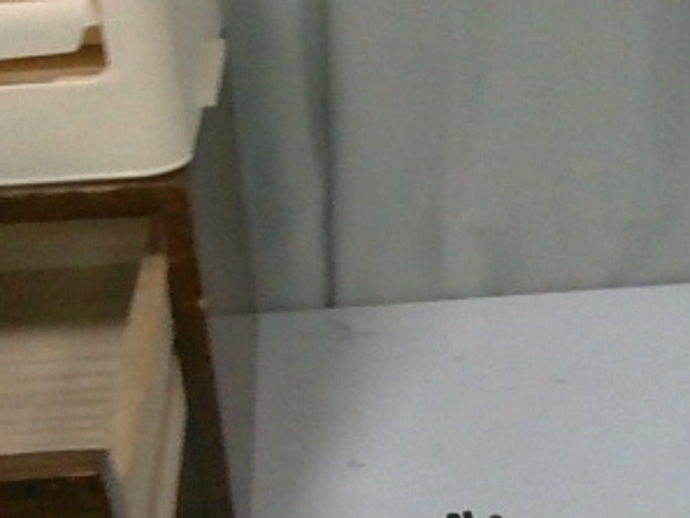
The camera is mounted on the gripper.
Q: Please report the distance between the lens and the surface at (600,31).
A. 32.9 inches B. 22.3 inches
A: B.
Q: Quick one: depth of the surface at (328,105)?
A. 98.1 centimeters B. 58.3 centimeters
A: B.
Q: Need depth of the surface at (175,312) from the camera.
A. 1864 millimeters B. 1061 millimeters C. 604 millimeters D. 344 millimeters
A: D.
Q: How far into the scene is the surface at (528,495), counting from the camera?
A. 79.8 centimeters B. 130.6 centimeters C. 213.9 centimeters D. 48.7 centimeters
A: D.
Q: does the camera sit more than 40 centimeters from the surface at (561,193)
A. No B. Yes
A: B.
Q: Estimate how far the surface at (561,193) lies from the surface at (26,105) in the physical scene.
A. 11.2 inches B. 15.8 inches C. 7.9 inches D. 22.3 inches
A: B.
